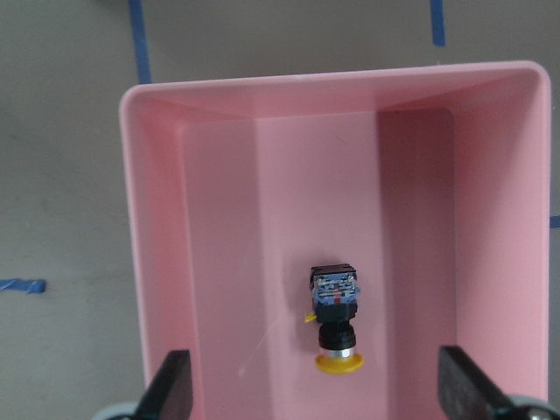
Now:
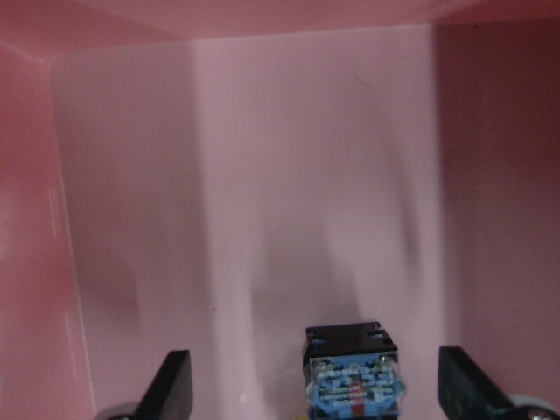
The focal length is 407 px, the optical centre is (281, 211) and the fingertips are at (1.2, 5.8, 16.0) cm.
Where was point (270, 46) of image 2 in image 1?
[294, 121]
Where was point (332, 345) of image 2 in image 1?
[325, 270]
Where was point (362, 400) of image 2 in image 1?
[339, 296]
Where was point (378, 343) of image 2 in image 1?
[347, 269]
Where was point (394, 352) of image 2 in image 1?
[354, 272]
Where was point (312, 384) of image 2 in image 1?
[315, 289]
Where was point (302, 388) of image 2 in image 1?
[309, 295]
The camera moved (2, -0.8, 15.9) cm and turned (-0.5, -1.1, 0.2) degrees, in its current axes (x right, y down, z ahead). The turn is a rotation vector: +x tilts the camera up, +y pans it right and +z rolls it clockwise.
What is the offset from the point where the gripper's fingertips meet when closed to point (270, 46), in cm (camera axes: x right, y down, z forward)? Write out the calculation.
In image 1: (294, 121)
Lens distortion: small
Without the rotation = (294, 121) rotated by (0.5, 1.1, -0.2) degrees = (302, 117)
Disparity in y = 117 - 46 = 71 px
Pixels from centre = 117 - 211 = -94 px
Depth = (focal length * move down - pixels from centre * move ahead) / disparity = (407 * (-0.8) - (-94) * 15.9) / 71 = (-325.6 - (-1494.6)) / 71 = 1169 / 71 = 16.5 cm
Right of the camera = (x - centre x) * depth / focal length = (270 - 281) * 16.5 / 407 = -0.4 cm
Down from the camera = (y - centre y) * depth / focal length = (46 - 211) * 16.5 / 407 = -6.7 cm
Offset = (right, down, depth) - fingertips = (-0.4, -6.7, 16.5) - (1.2, 5.8, 16.0) = (-1.6, -12.5, 0.5) cm
Would closing now pinch that exact spot? no
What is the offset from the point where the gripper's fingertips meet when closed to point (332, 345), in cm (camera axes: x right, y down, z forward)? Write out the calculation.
In image 1: (325, 270)
Lens distortion: small
Without the rotation = (325, 270) rotated by (0.5, 1.1, -0.2) degrees = (333, 266)
Disparity in y = 266 - 345 = -79 px
Pixels from centre = 266 - 211 = 55 px
Depth = (focal length * move down - pixels from centre * move ahead) / disparity = (407 * (-0.8) - 55 * 15.9) / (-79) = (-325.6 - 874.5) / (-79) = -1200.1 / (-79) = 15.2 cm
Right of the camera = (x - centre x) * depth / focal length = (332 - 281) * 15.2 / 407 = 1.9 cm
Down from the camera = (y - centre y) * depth / focal length = (345 - 211) * 15.2 / 407 = 5.0 cm
Offset = (right, down, depth) - fingertips = (1.9, 5.0, 15.2) - (1.2, 5.8, 16.0) = (0.7, -0.8, -0.8) cm
Would closing now pinch that exact spot? yes
